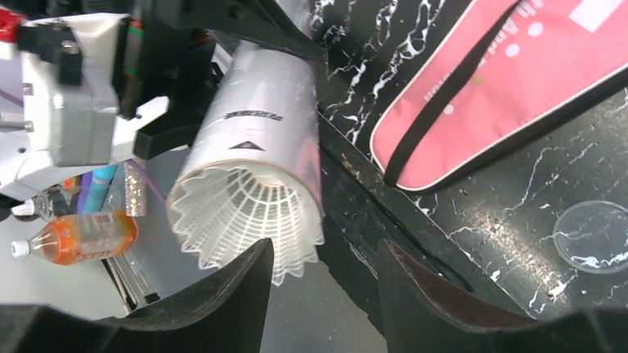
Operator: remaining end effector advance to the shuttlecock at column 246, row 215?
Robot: 2.3 centimetres.
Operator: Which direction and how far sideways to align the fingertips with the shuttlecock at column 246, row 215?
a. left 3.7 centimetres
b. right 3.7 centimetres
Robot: a
